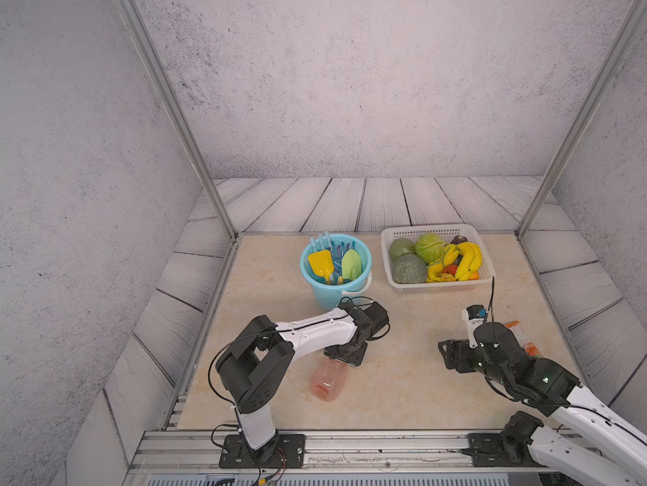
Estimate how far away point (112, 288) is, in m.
0.666
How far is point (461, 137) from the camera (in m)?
0.972
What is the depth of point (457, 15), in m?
0.739
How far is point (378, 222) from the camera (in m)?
1.237
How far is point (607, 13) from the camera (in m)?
0.737
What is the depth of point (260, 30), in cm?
76.0
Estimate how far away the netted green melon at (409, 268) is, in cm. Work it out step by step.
True size ≈ 9.7 cm
Endpoints: (409, 253), (409, 283)
Apparent size = 283 - 253 = 30 px
Focal length ≈ 310 px
Depth = focal length · true size / apparent size = 310 · 9.7 / 30 = 100.2 cm
